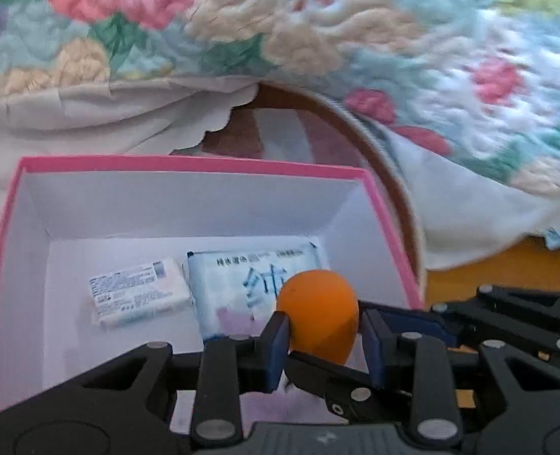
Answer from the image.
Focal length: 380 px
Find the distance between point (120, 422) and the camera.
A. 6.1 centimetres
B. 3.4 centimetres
A.
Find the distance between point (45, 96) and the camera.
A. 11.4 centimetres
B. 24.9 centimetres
B.
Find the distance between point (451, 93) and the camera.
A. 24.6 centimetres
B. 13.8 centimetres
A.
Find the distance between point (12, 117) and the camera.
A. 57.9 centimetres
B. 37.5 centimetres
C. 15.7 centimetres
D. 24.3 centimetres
D.
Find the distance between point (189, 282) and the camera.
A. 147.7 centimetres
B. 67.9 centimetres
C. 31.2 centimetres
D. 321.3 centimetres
C.
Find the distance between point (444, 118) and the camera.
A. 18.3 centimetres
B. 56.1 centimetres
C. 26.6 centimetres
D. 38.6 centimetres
C.
